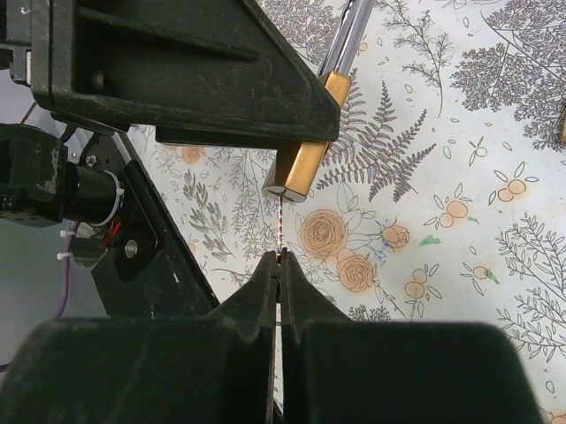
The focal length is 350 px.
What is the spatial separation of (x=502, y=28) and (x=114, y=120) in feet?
0.86

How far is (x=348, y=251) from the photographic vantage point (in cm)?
26.3

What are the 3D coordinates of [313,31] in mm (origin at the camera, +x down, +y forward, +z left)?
(-169, 315, -28)

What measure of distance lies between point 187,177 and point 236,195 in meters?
0.07

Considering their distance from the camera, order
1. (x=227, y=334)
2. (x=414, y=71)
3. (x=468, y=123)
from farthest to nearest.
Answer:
(x=414, y=71) > (x=468, y=123) > (x=227, y=334)

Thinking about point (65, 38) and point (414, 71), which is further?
point (414, 71)

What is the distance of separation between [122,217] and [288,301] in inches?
14.02

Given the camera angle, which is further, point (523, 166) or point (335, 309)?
point (523, 166)

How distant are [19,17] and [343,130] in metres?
0.22

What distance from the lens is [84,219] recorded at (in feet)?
1.24

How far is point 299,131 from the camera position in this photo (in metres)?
0.11

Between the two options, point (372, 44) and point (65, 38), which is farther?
point (372, 44)

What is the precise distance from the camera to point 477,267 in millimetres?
219

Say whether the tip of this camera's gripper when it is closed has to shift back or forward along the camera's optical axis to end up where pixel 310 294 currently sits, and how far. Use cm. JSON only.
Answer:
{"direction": "back", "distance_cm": 5.1}

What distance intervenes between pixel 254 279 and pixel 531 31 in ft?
0.83

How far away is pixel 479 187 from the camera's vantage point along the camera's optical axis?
0.23 meters

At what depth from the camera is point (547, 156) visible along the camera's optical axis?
0.693 ft

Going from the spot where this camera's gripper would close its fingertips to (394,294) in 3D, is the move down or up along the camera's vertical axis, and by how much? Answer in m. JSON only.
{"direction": "down", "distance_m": 0.036}

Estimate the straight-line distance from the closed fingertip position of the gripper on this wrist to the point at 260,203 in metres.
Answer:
0.17

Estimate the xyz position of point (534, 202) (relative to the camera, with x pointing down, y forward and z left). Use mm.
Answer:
(-8, 210, -154)

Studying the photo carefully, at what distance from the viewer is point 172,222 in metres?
0.36

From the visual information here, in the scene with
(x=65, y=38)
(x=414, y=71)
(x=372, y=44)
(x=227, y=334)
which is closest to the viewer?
(x=227, y=334)

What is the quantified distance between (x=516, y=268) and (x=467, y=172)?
0.223 feet

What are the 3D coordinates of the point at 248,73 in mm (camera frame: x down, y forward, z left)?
(-45, 109, 11)

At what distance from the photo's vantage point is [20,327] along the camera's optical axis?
47.6cm

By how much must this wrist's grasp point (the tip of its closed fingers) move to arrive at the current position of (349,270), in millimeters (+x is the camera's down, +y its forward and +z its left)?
(22, 111, -51)

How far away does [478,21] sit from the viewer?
0.24 meters
